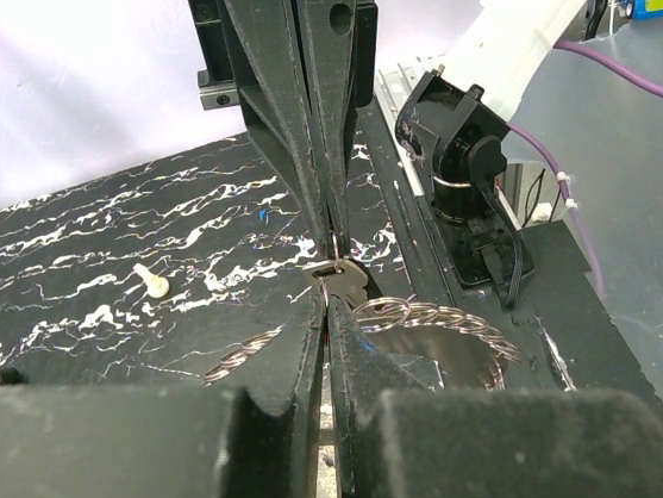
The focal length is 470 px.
<question>Tell me the distance from the viewpoint to point 600,316. In mm, please. A rough figure will do. Don't use digits.</question>
<answer>Three hundred ninety-three millimetres</answer>
<question>Need depth of point 504,149 from the camera. In mm, please. A rough figure will do. Don't use digits.</question>
<answer>Five hundred forty millimetres</answer>
<question>Is it more than 500 millimetres from the camera to point 614,312? Yes or no?</question>
<answer>No</answer>
<question>Give me the depth of point 535,307. In mm, please. A rough figure will do. Don't use digits.</question>
<answer>Four hundred thirteen millimetres</answer>
<question>Find the depth of point 595,297. In mm, please. A rough figure will do. Don't use digits.</question>
<answer>Four hundred four millimetres</answer>
<question>Estimate how far point 18,223 lies from point 614,312 in the physical scene. In mm, please. A rough figure will do. Don't use digits.</question>
<answer>Seven hundred sixty-three millimetres</answer>
